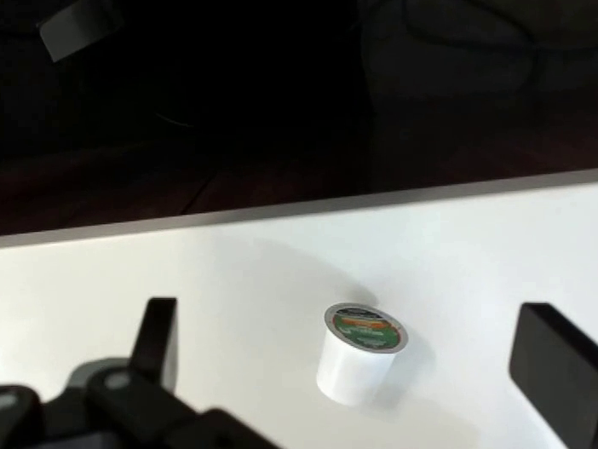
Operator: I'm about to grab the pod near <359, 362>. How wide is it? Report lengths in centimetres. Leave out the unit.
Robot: 4.2
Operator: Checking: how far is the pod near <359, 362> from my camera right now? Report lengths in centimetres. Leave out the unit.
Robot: 34.9
